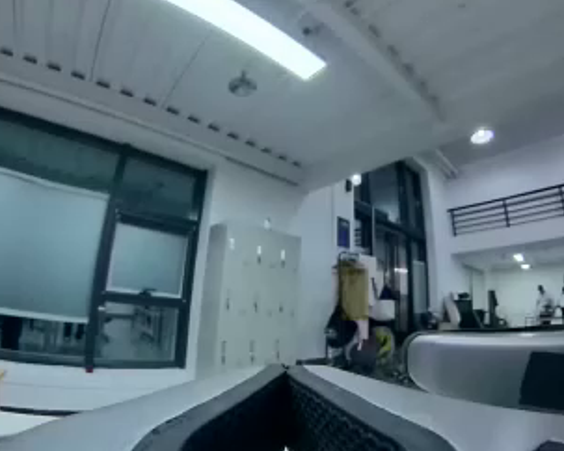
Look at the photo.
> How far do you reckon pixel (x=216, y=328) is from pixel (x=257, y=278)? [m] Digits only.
0.59
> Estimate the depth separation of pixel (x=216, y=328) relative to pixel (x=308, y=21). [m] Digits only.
0.62
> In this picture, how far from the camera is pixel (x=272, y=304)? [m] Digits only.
2.61
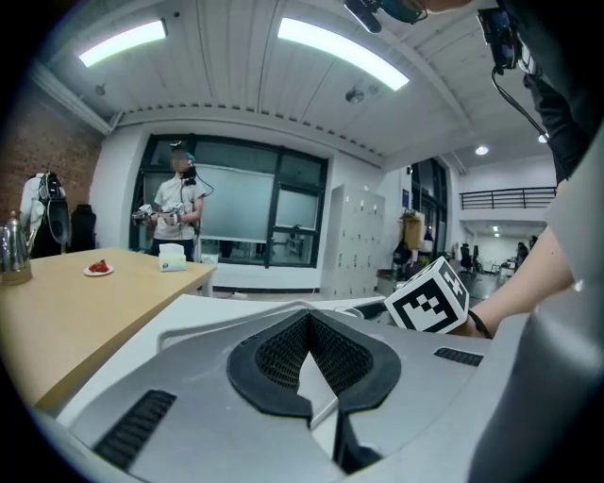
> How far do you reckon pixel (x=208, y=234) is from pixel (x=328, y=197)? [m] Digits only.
2.19
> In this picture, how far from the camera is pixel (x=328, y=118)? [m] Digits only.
1.84
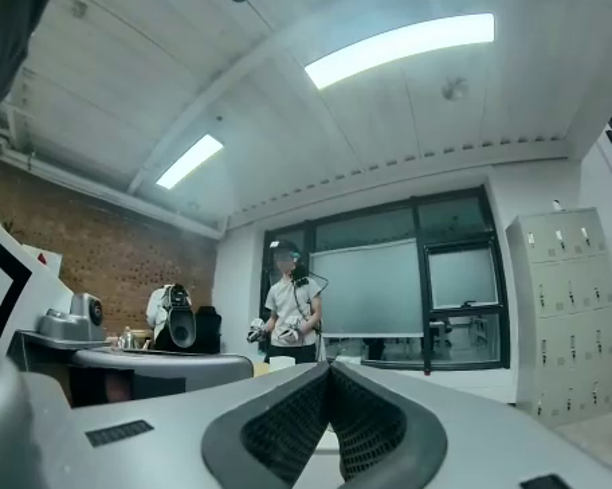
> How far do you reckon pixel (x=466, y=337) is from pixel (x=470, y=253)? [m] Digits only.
1.00
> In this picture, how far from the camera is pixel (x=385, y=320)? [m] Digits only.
2.28
